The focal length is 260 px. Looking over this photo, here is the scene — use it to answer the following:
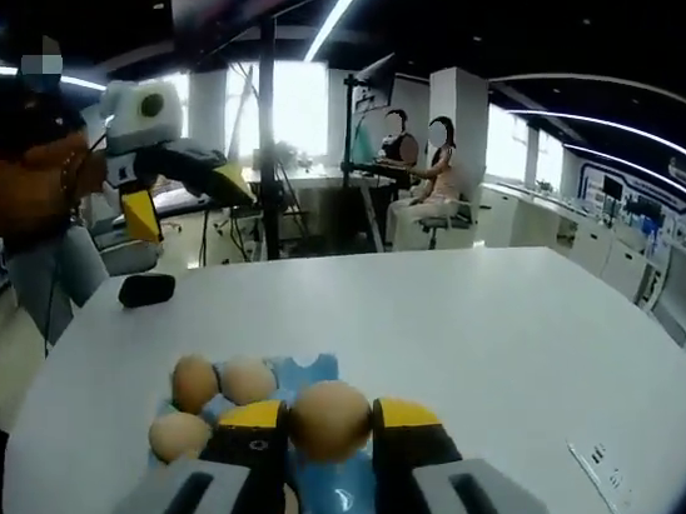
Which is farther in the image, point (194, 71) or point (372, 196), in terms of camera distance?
point (194, 71)

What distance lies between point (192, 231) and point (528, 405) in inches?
136.46

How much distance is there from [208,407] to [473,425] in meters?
0.210

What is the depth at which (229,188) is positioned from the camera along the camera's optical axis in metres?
0.198

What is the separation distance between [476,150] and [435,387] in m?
4.315

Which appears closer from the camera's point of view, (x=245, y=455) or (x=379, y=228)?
(x=245, y=455)

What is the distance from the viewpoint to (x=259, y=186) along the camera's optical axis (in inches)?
23.62

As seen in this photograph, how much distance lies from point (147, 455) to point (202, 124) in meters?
4.435

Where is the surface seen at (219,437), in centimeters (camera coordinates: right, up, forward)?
(-3.9, -5.6, 6.2)

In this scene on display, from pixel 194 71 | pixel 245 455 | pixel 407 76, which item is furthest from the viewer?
pixel 407 76

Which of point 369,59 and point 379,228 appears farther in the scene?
point 369,59

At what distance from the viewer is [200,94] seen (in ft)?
10.243

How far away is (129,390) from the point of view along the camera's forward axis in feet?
0.542

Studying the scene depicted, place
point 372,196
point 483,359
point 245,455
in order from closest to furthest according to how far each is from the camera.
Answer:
1. point 245,455
2. point 483,359
3. point 372,196

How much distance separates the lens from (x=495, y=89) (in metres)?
3.563

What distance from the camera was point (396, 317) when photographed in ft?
1.043

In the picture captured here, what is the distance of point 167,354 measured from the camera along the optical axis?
0.222 m

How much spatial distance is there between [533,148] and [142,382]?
6.968 m

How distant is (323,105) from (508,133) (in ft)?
12.690

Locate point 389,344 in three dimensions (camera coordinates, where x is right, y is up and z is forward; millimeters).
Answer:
(51, -94, 270)

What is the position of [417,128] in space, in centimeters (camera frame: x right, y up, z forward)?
(135.3, 233.9, 421.6)

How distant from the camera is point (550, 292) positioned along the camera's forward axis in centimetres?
39.1

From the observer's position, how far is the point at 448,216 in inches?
71.99
